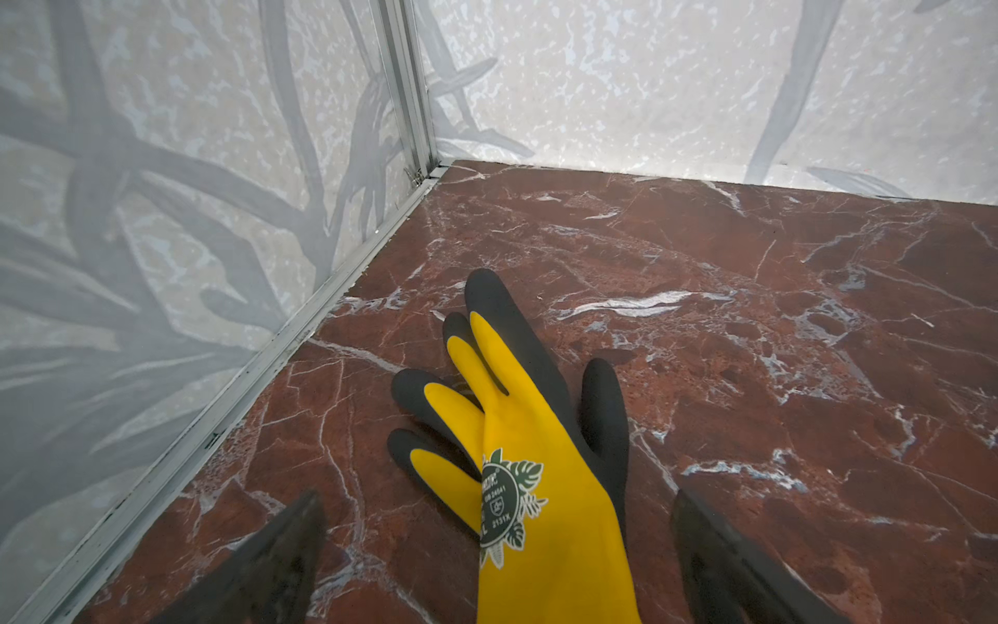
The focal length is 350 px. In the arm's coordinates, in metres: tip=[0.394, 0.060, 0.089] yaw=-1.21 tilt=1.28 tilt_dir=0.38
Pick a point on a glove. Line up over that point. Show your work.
Glove: pixel (532, 484)
Spot straight below the gripper: (501, 559)
Offset right in the image ~ 0.012 m
Offset up in the image ~ 0.021 m
Image right, in the arm's axes = (cos(yaw), sin(yaw)) = (cos(-1.21), sin(-1.21)) = (0.353, -0.936)
Image up, in the arm's axes = (-sin(yaw), cos(yaw)) = (0.936, 0.353)
Move = offset right * image right + offset up * image up = 0.012 * (0.353, -0.936) + 0.021 * (0.936, 0.353) = (0.024, -0.004) m
Goal = tip + move = (0.394, 0.060) + (0.024, -0.004) = (0.418, 0.056) m
Length of the move = sqrt(0.024**2 + (-0.004)**2) = 0.024 m
Lined up already (within 0.02 m)? 0.024 >= 0.02, so no
